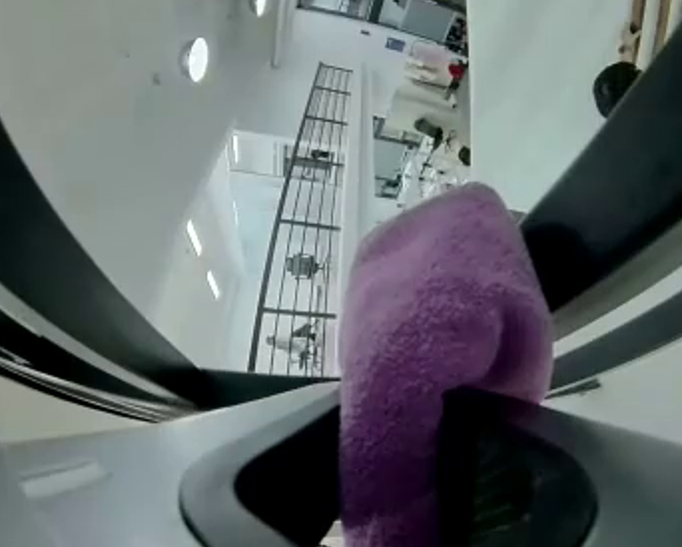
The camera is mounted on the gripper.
<question>Are the camera and the point at (216, 352) separated by more than 17 meters?</question>
<answer>no</answer>
<question>distance from camera to the point at (176, 230) (m)?</question>
<answer>about 3.43 meters</answer>
<question>Please determine how far apart the point at (176, 230) and the point at (597, 30) are. Use m.</question>
<answer>about 4.17 meters</answer>
